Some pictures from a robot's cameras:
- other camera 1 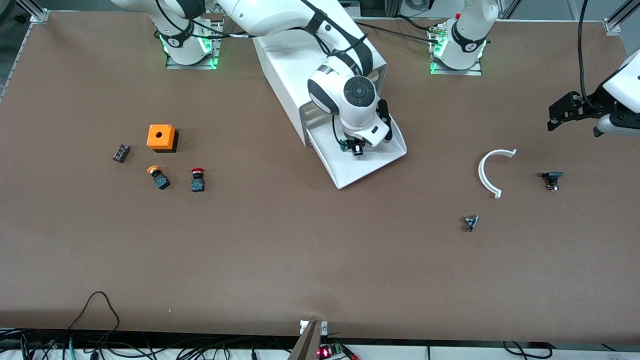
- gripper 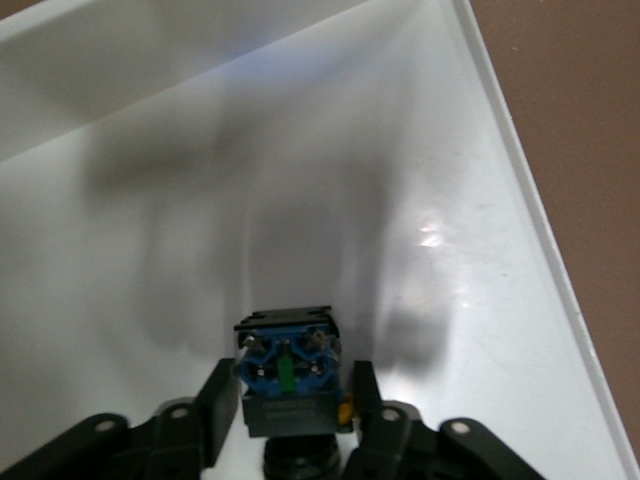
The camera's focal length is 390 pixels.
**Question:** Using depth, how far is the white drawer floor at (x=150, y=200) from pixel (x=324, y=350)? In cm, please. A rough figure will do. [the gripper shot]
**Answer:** roughly 9 centimetres

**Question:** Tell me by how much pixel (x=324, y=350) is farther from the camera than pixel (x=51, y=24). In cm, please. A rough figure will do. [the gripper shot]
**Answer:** Pixel (x=324, y=350) is 3 centimetres farther back.

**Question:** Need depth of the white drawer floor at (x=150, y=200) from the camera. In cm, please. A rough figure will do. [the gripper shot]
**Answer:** Estimated at 16 centimetres.

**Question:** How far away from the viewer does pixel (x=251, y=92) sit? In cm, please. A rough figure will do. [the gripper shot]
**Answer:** Close to 15 centimetres.

